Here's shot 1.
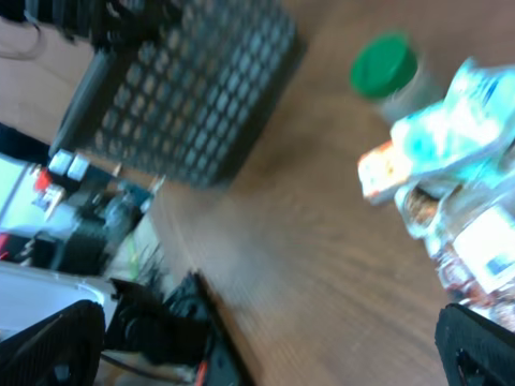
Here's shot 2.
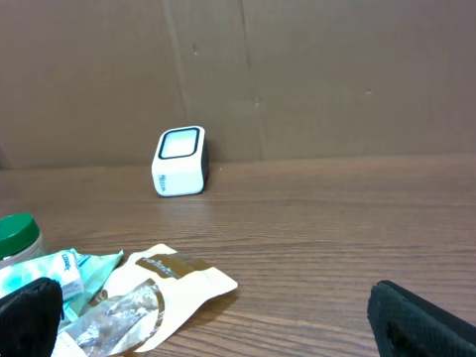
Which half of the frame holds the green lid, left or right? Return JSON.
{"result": "left"}

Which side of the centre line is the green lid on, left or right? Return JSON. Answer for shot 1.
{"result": "right"}

